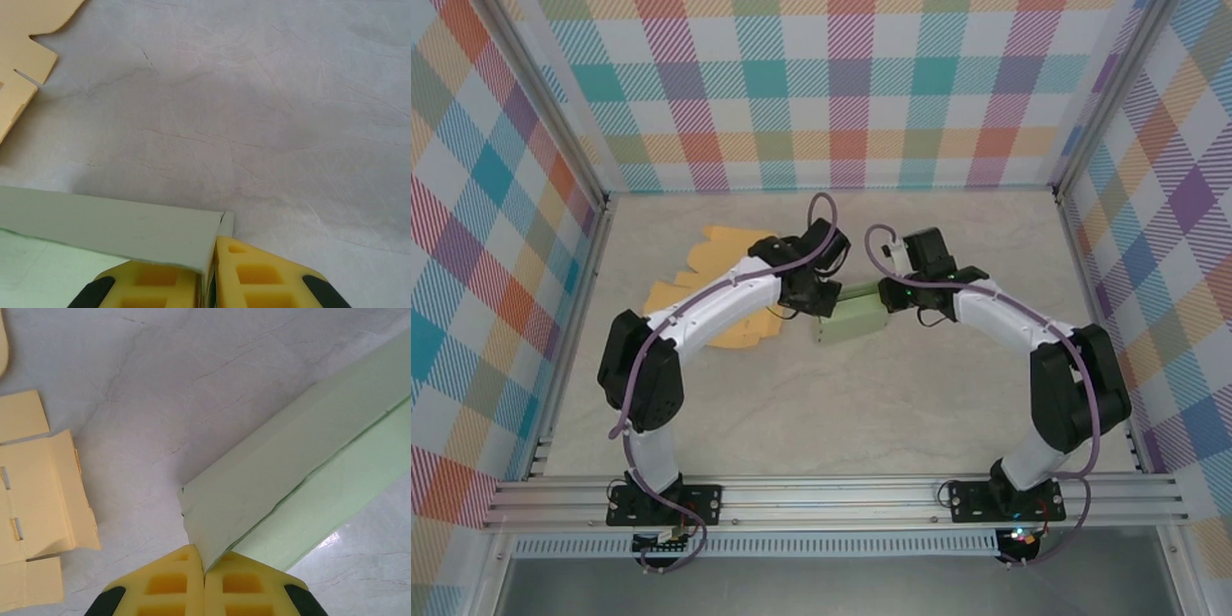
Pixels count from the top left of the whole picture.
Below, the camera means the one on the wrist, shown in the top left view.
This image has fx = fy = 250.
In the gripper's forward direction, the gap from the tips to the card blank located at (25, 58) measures 221 mm.
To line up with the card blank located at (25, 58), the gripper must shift left.
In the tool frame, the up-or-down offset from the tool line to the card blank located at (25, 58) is 47 mm up.
